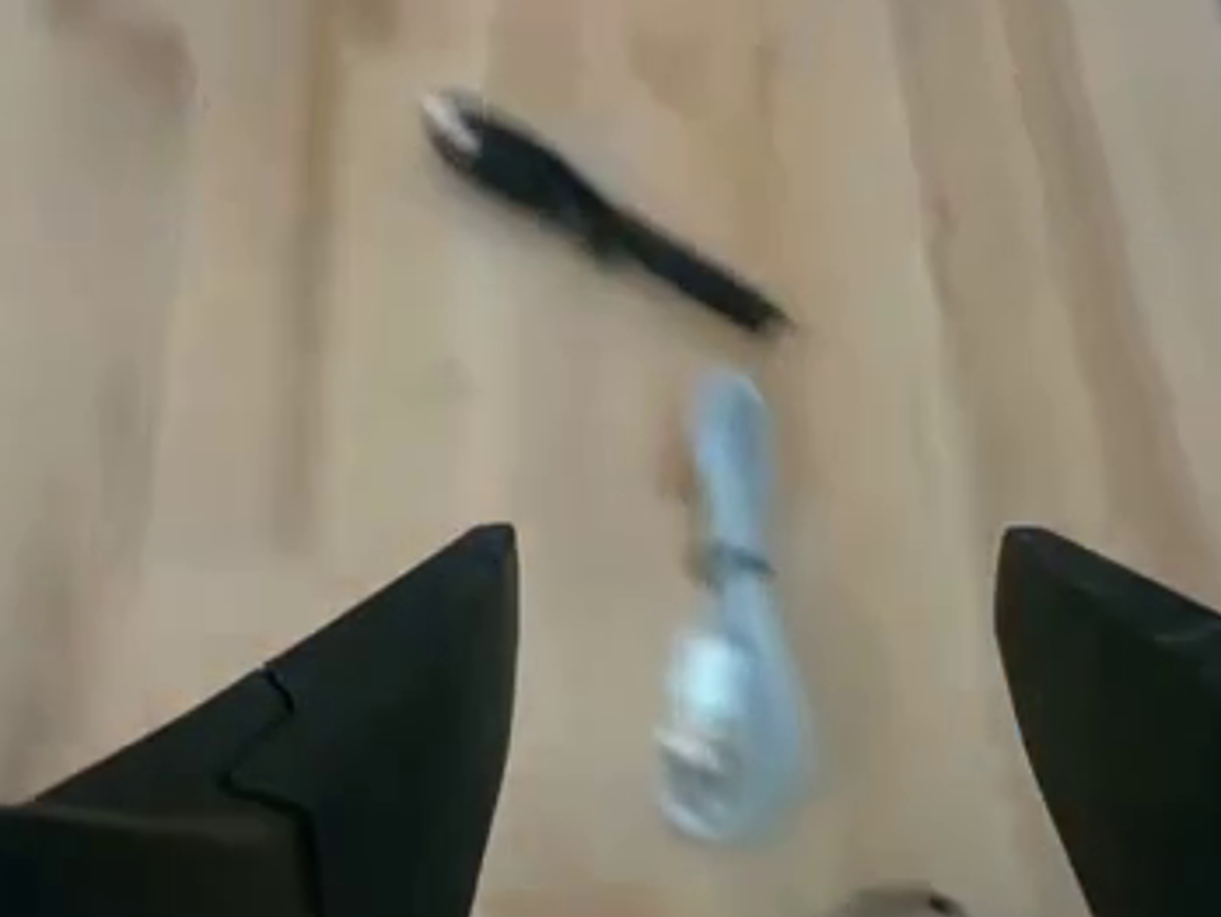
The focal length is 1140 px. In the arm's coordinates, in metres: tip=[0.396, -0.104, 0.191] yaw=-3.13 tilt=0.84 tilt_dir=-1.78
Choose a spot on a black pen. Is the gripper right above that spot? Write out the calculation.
Black pen: pixel (600, 232)
Spot straight below the gripper: (516, 812)
Gap right in the image: about 0.017 m
Gap up in the image: about 0.177 m
Image right, in the arm's axes = (cos(yaw), sin(yaw)) = (cos(-3.13), sin(-3.13)) = (-1.000, -0.012)
Image up, in the arm's axes = (-sin(yaw), cos(yaw)) = (0.012, -1.000)
Move = gap right * image right + gap up * image up = 0.017 * (-1.000, -0.012) + 0.177 * (0.012, -1.000) = (-0.015, -0.177) m
New position = tip + move = (0.396, -0.104) + (-0.015, -0.177) = (0.381, -0.281) m
Distance to move = sqrt((-0.015)^2 + (-0.177)^2) = 0.178 m
Lined up (within 0.02 m)? 0.178 >= 0.02, so no
